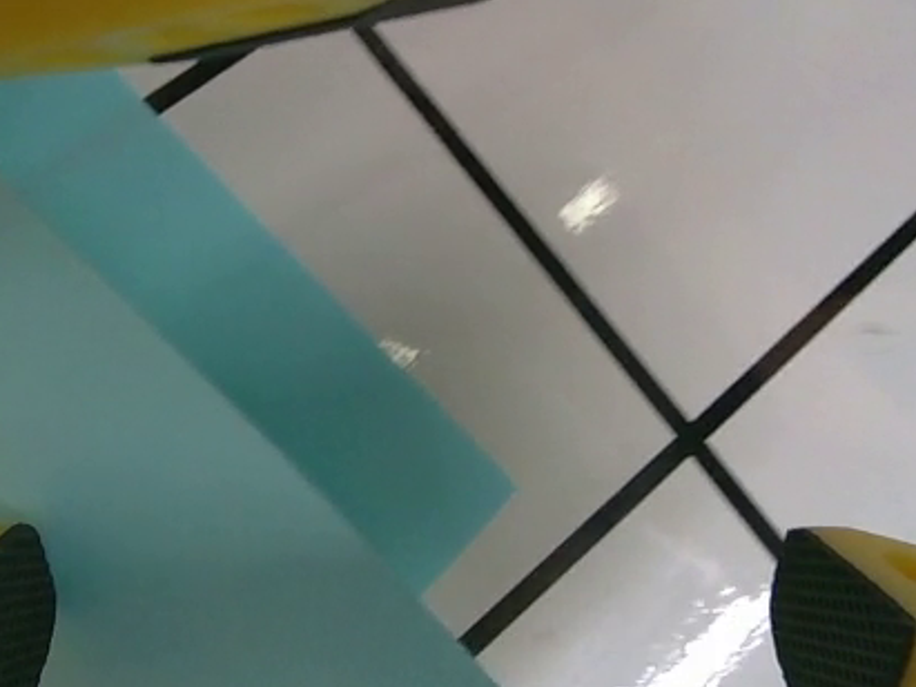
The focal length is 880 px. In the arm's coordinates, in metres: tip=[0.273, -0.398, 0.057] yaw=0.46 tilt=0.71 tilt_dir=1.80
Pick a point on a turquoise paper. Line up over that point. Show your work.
Turquoise paper: pixel (79, 146)
Where the gripper would land: (353, 528)
Error right in the image ≈ -0.046 m
Error up in the image ≈ 0.061 m
Image right, in the arm's axes = (cos(yaw), sin(yaw)) = (cos(0.46), sin(0.46)) = (0.896, 0.444)
Image up, in the arm's axes = (-sin(yaw), cos(yaw)) = (-0.444, 0.896)
Move = error right × image right + error up × image up = -0.046 × (0.896, 0.444) + 0.061 × (-0.444, 0.896) = (-0.068, 0.034) m
New position = tip + move = (0.273, -0.398) + (-0.068, 0.034) = (0.205, -0.364) m
Distance to move = √((-0.068)² + 0.034²) = 0.076 m
Lined up before moving (within 0.02 m)? 0.076 ≥ 0.02, so no
